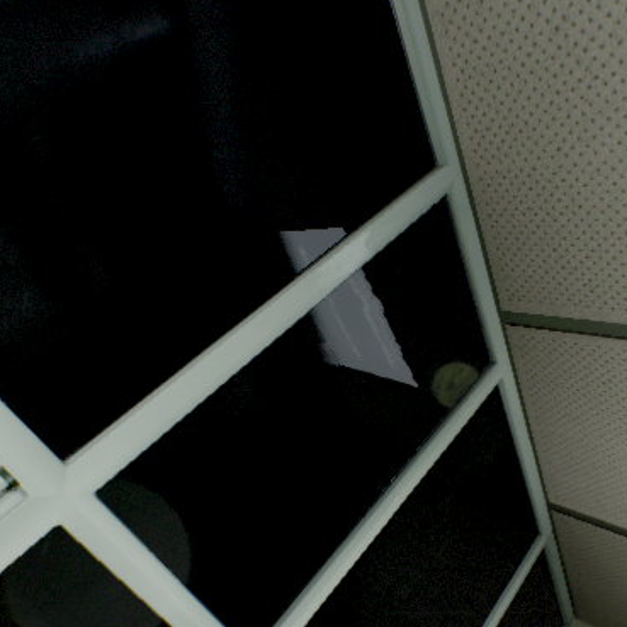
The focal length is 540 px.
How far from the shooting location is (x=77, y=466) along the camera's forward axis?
98 centimetres

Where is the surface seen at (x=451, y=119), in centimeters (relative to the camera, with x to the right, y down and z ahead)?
(38, -52, 152)

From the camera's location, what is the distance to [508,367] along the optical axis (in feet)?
6.17

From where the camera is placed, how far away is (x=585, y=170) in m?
1.31

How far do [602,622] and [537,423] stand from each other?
1.40 meters

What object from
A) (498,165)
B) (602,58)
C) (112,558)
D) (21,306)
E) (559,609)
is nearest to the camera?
(21,306)

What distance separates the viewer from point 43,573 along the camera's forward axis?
0.98 m

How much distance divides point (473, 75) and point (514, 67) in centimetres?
11

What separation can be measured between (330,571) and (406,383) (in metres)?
0.57

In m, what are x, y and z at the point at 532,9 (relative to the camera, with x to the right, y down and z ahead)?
(0.48, -0.64, 1.21)

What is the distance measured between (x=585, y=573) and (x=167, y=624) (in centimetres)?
204

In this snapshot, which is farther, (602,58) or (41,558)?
(602,58)

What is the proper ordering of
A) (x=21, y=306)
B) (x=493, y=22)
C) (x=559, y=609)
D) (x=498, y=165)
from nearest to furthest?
1. (x=21, y=306)
2. (x=493, y=22)
3. (x=498, y=165)
4. (x=559, y=609)

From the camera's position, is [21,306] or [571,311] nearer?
[21,306]

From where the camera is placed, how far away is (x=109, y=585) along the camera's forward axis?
105cm

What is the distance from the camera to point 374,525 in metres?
1.50

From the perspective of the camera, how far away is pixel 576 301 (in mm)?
1521

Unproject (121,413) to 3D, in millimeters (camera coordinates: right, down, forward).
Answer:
(-352, 194, 1049)

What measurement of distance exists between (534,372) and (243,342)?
112 centimetres

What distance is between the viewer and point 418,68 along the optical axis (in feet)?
4.70

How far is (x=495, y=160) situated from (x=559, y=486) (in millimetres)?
1363

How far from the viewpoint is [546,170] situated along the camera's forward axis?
1.38 metres

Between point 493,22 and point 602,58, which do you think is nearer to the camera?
point 602,58
